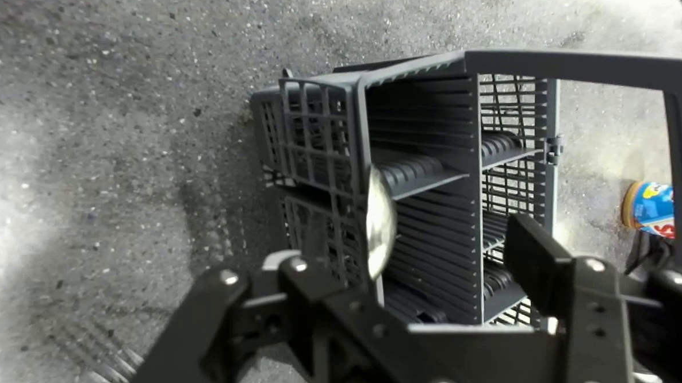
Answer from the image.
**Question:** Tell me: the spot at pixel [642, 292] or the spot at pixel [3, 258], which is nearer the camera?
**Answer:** The spot at pixel [642, 292] is closest.

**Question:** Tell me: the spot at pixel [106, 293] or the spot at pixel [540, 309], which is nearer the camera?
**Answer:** The spot at pixel [540, 309] is closest.

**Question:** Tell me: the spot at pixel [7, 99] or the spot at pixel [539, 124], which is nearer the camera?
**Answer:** The spot at pixel [7, 99] is closest.

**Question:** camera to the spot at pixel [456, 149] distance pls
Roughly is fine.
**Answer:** 9 inches or so.

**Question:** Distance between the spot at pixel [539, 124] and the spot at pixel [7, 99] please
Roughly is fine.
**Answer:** Roughly 11 inches in a straight line.

